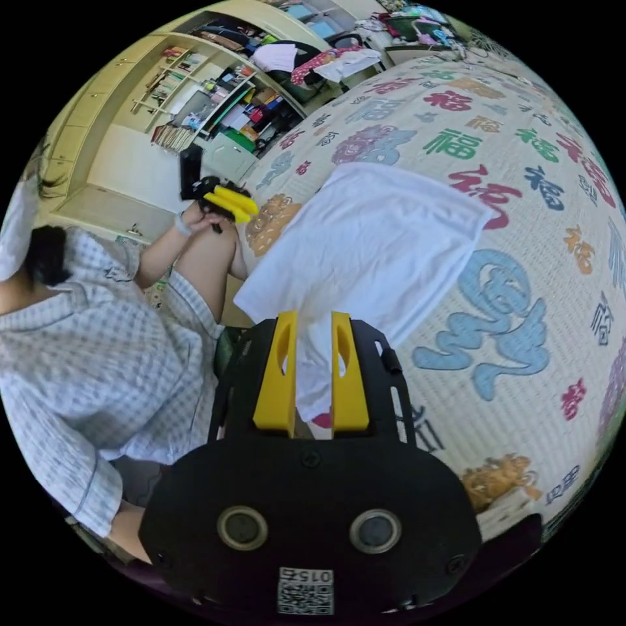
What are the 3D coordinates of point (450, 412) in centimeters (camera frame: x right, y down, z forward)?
(15.4, 10.6, 15.9)

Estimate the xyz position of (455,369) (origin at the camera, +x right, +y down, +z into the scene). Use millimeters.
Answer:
(159, 56, 167)

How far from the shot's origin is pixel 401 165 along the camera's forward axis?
9.10 inches

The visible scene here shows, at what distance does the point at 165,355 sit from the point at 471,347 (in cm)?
51.0

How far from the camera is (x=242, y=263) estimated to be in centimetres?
49.7

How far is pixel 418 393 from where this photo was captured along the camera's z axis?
18.8cm

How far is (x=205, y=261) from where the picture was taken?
46.4cm

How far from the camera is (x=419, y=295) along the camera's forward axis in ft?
0.658

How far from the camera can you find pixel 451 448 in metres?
0.144

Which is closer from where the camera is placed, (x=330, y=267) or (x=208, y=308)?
(x=330, y=267)

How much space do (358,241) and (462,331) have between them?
19.3cm

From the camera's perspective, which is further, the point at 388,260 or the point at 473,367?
the point at 388,260

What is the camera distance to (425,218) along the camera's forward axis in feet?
0.657

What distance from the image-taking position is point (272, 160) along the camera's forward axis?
0.524 m

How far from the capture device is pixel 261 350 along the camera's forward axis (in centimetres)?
8.8

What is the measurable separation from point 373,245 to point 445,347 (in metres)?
0.170

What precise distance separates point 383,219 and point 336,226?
79 millimetres

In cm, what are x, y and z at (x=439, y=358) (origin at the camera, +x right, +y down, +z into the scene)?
(14.4, 4.5, 18.1)

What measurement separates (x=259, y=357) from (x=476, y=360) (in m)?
0.219

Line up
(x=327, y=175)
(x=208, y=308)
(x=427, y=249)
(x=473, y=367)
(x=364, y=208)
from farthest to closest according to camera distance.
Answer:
(x=208, y=308)
(x=327, y=175)
(x=364, y=208)
(x=427, y=249)
(x=473, y=367)

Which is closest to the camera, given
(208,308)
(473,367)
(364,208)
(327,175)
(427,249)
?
(473,367)

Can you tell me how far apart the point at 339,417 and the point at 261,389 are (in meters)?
0.033

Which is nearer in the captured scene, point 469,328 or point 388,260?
point 469,328
